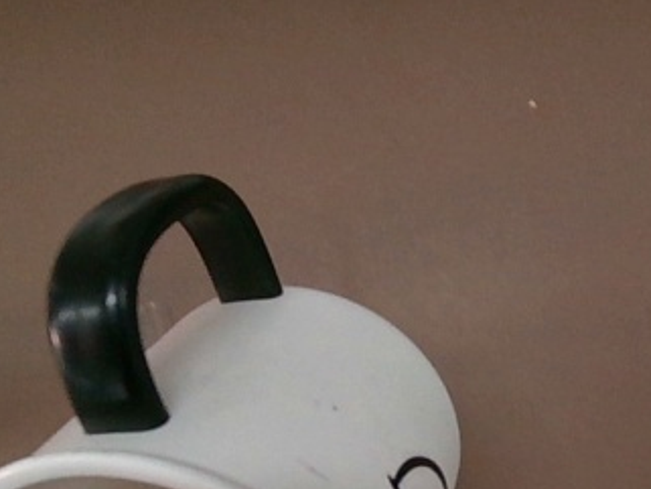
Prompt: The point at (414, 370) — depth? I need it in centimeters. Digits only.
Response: 17.1

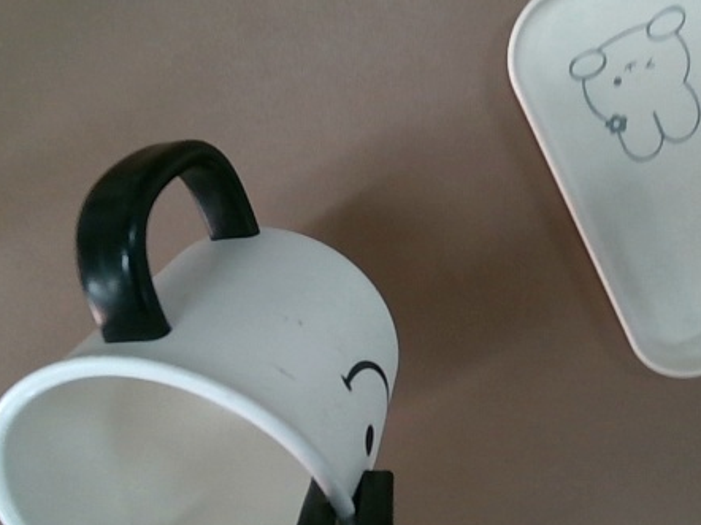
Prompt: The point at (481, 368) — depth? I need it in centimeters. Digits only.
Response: 34.1

